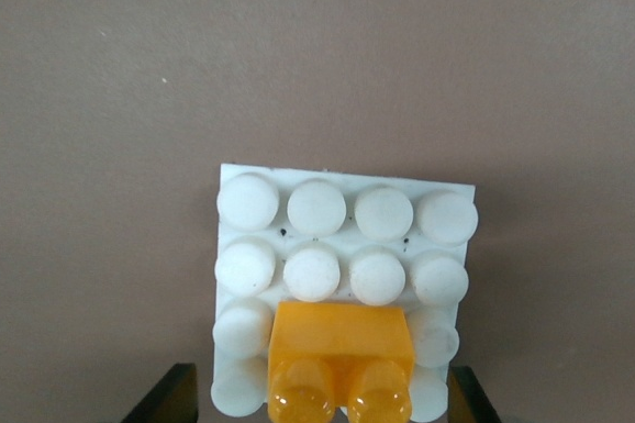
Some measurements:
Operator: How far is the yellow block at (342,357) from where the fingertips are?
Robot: Roughly 1.6cm.
